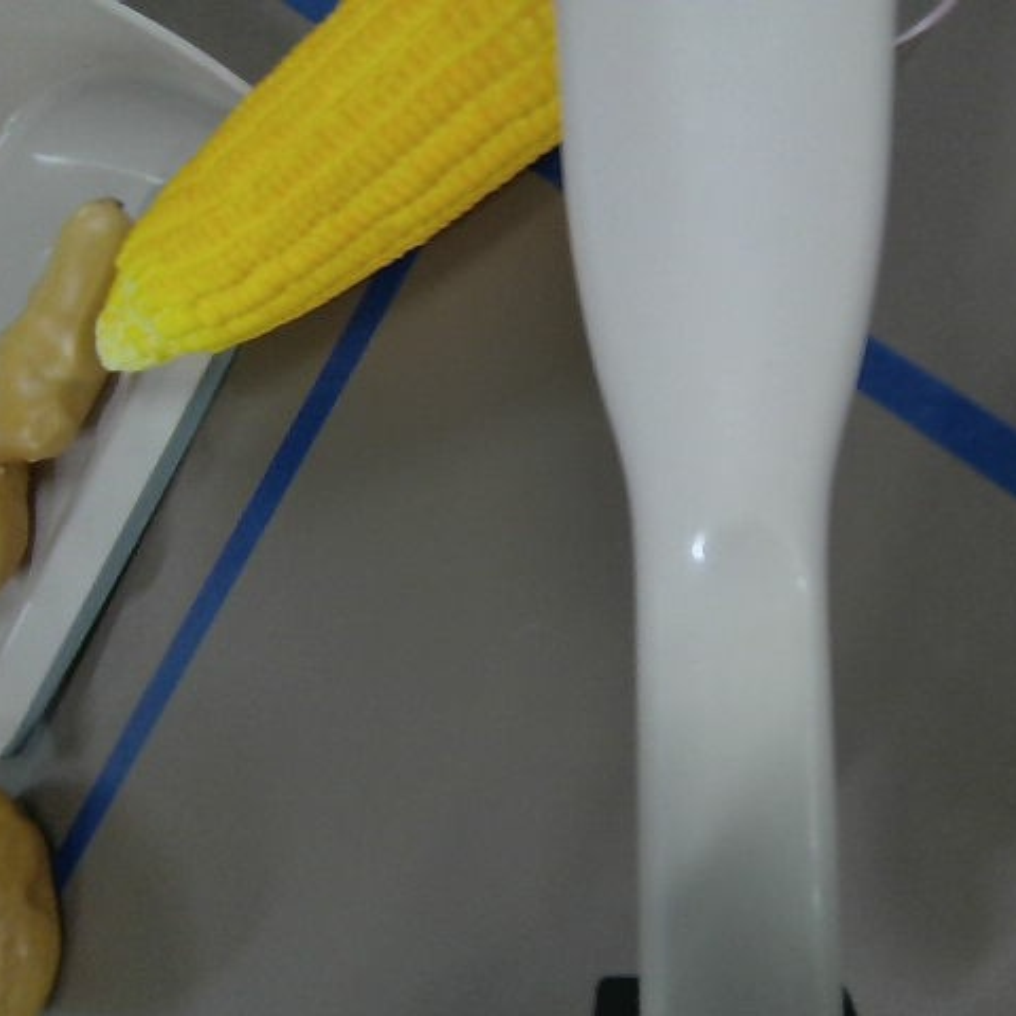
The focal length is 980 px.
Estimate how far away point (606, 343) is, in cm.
11.5
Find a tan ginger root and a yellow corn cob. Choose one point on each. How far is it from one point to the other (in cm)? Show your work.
Tan ginger root: pixel (32, 386), depth ≈ 29.2 cm
Yellow corn cob: pixel (409, 106), depth ≈ 20.7 cm
Gap in the image plane ≈ 14.1 cm
Depth gap = 29.2 − 20.7 = 8.5 cm
Straight-line distance = √(gap in the image plane² + depth gap²) = √(14.1² + 8.5²) = 16.5 cm
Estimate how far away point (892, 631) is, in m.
0.189
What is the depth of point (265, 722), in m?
0.271
